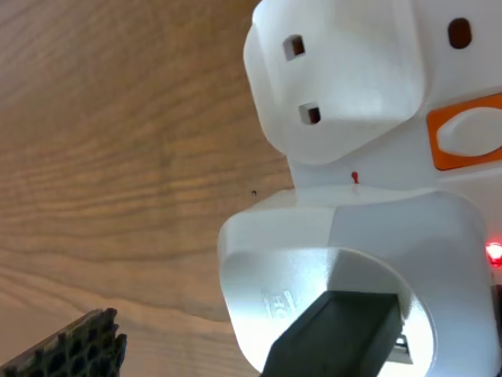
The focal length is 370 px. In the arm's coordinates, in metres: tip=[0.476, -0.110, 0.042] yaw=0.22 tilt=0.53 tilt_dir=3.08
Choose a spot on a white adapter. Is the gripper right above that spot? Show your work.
White adapter: pixel (389, 73)
Spot straight below the gripper: (283, 330)
Gap right in the picture ≈ 0.016 m
Gap up in the picture ≈ 0.064 m
Picture right, in the arm's axes = (cos(yaw), sin(yaw)) = (cos(0.22), sin(0.22)) = (0.976, 0.218)
Picture up, in the arm's axes = (-sin(yaw), cos(yaw)) = (-0.218, 0.976)
Move = gap right × picture right + gap up × picture up = 0.016 × (0.976, 0.218) + 0.064 × (-0.218, 0.976) = (0.002, 0.066) m
Goal = tip + move = (0.476, -0.110) + (0.002, 0.066) = (0.478, -0.044) m
Distance to move = √(0.002² + 0.066²) = 0.066 m
Lined up (within 0.02 m)? 0.066 ≥ 0.02, so no
